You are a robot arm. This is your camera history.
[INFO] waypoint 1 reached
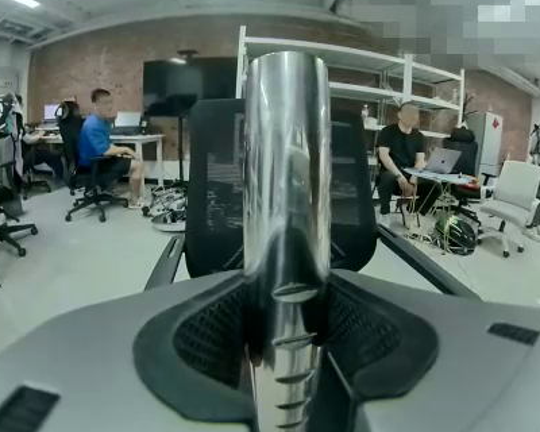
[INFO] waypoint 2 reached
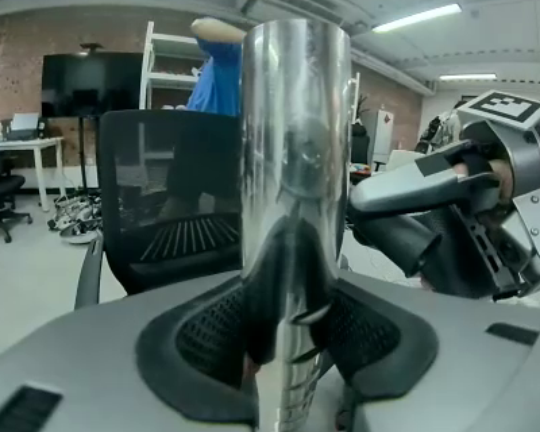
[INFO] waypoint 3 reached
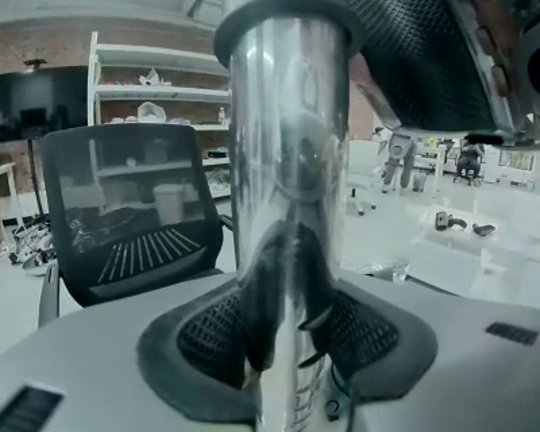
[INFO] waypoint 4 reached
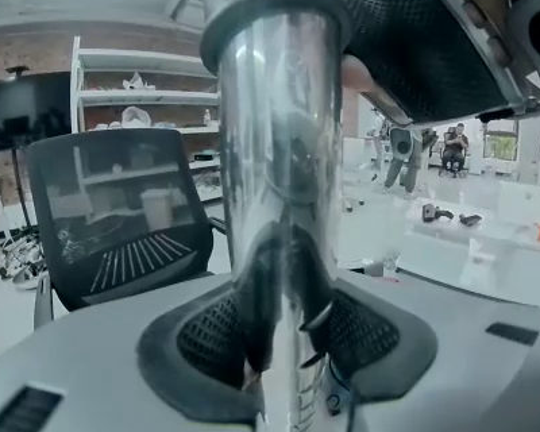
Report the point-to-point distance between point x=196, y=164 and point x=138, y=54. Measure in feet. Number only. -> 4.9
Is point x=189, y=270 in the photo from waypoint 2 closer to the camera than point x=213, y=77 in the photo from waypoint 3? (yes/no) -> yes
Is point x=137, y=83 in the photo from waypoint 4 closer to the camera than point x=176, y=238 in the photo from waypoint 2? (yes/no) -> no
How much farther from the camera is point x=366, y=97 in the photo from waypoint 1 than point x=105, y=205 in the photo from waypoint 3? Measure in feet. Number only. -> 6.2
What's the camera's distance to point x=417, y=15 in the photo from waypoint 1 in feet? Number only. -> 5.1
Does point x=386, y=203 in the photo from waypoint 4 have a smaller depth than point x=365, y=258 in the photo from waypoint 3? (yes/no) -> no
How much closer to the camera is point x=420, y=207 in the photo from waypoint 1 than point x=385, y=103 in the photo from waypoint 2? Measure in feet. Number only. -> 8.0
